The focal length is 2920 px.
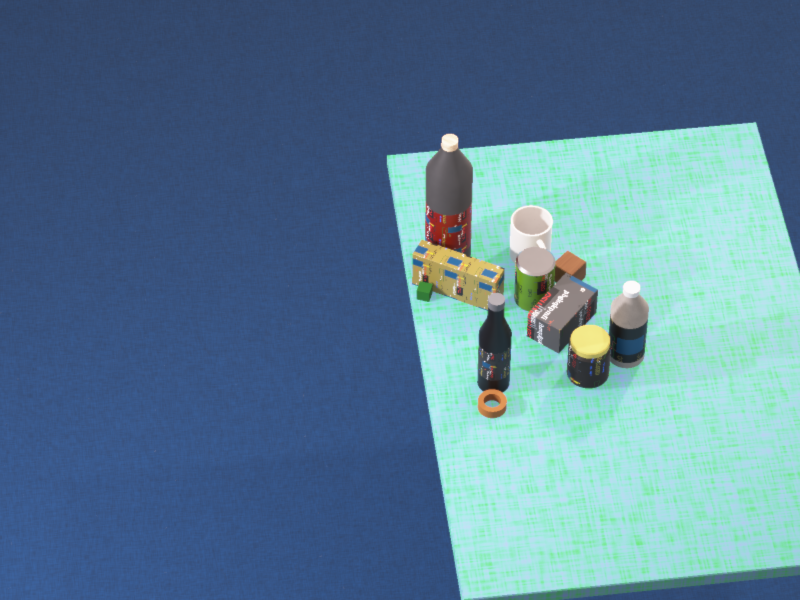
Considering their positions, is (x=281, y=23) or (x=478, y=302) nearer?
(x=478, y=302)

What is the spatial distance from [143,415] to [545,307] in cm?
125.8

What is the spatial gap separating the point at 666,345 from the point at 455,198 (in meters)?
0.480

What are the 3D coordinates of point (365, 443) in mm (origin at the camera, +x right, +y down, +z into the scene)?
(-74, 309, 6288)

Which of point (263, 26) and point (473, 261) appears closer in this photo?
point (473, 261)

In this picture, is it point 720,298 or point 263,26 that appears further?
point 263,26

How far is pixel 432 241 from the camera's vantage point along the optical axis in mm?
5525

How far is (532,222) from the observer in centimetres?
558.7

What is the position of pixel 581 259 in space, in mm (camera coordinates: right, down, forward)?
(343, -77, 5527)

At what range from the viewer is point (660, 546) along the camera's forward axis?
5.139 meters

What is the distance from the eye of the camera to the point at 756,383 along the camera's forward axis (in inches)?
212.03

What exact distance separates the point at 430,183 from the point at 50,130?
5.741ft

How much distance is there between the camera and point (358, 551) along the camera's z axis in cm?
609.7

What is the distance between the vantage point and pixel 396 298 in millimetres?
6563

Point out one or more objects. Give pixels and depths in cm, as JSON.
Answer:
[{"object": "jar", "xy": [589, 356], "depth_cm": 530.6}, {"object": "block", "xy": [570, 266], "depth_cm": 551.5}]

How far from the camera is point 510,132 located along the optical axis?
6910mm

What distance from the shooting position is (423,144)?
6884mm

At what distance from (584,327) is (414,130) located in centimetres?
166.2
